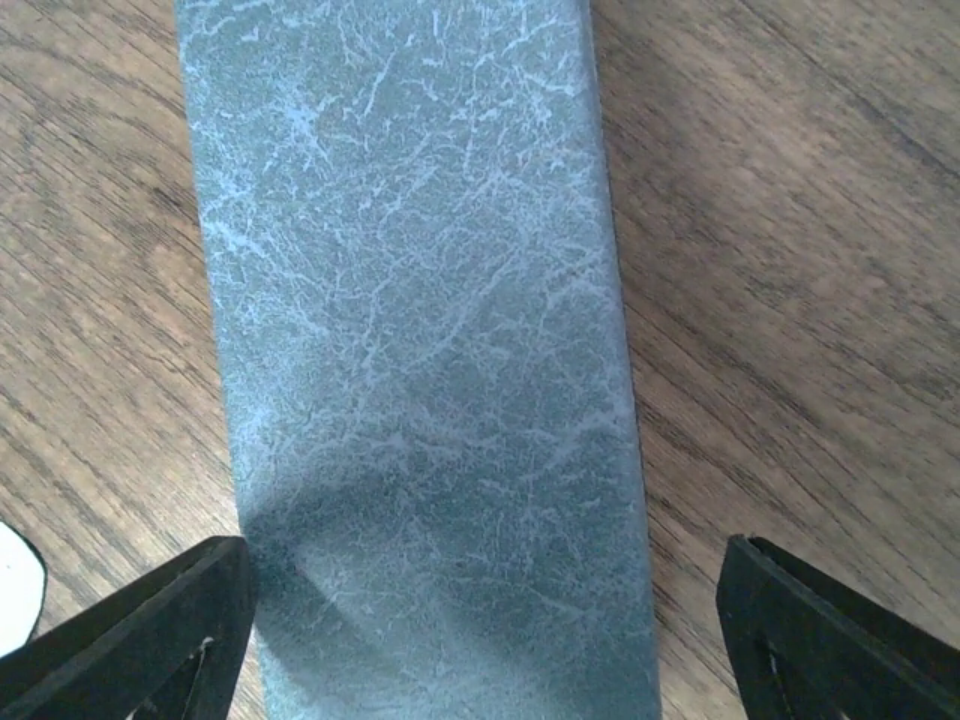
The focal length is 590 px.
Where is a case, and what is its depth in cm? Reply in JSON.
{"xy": [420, 330], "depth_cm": 8.9}
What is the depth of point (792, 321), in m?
0.111
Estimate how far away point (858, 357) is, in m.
0.109
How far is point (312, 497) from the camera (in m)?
0.093
